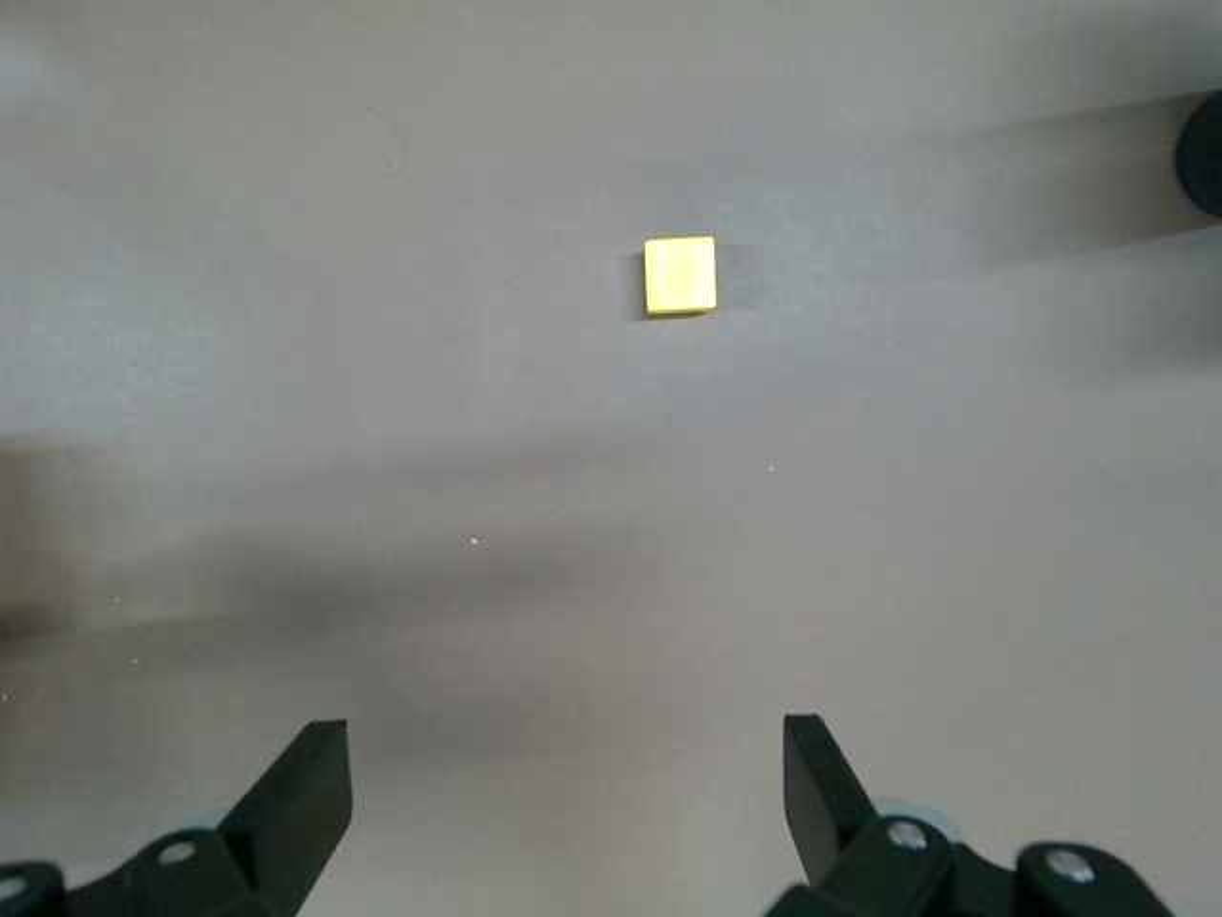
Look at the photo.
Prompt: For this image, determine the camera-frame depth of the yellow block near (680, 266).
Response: 514 millimeters.

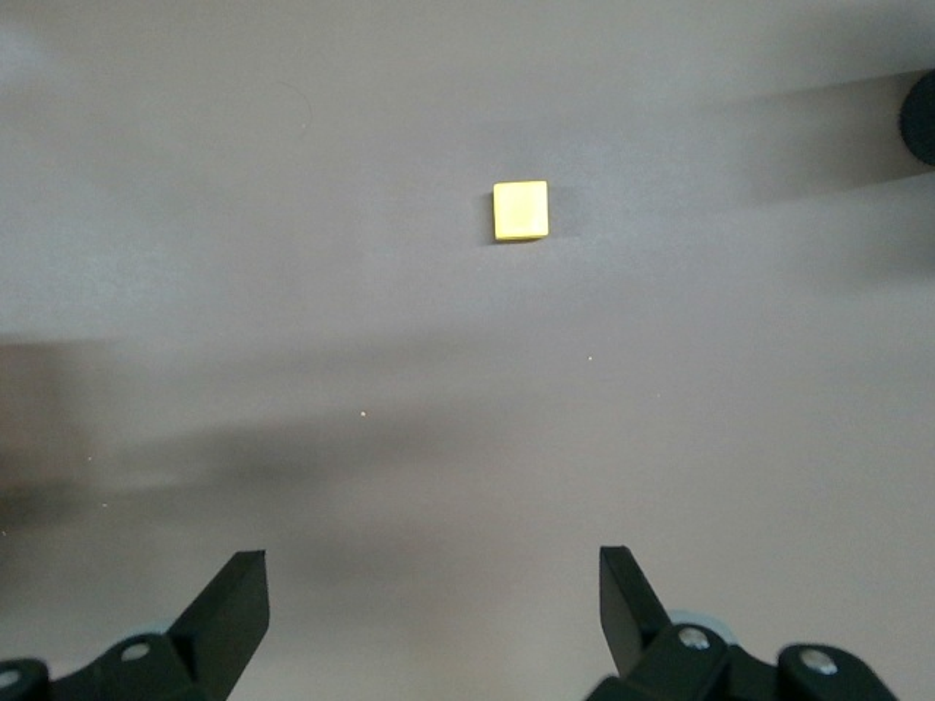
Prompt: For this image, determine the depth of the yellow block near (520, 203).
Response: 514 millimeters.

